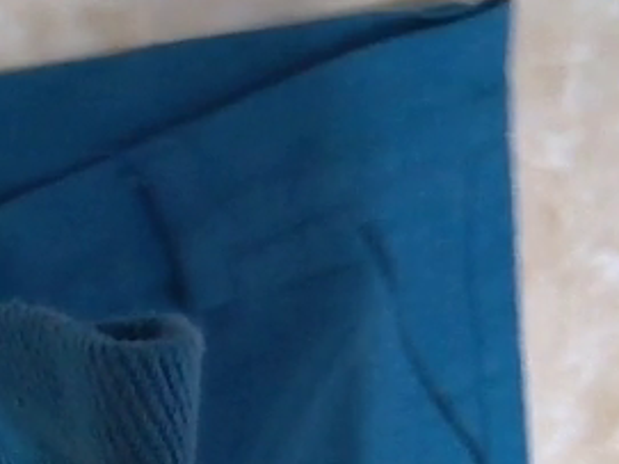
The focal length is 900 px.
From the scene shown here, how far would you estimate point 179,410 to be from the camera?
0.088 meters

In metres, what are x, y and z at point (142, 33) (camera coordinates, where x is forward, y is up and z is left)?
(0.211, 0.047, 0.040)

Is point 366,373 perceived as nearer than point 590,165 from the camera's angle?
Yes

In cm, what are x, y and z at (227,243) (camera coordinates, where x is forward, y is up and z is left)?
(23.8, -0.3, 2.2)

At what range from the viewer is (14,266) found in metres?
0.202

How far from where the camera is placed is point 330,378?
27.1 centimetres

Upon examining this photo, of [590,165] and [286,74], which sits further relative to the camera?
[590,165]

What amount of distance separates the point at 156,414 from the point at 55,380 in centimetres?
1.7

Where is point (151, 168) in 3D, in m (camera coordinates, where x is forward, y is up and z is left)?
(0.219, 0.016, 0.039)

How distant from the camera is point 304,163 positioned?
0.247 metres

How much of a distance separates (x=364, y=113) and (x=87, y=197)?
84 mm

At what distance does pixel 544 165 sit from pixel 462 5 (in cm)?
6.8

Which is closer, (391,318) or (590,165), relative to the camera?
(391,318)

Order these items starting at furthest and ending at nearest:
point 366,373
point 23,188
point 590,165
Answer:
1. point 590,165
2. point 366,373
3. point 23,188

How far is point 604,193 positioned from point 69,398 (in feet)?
0.865

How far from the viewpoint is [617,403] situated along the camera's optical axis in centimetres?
37.1

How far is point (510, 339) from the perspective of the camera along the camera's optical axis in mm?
319

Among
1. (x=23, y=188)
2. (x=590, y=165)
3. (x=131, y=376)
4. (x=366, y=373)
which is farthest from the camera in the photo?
(x=590, y=165)

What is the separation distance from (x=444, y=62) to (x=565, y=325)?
0.120 m

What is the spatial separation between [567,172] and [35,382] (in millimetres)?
242

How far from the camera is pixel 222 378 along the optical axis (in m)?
0.247

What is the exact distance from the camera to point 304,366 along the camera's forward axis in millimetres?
264

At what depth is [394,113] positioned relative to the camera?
26.1cm
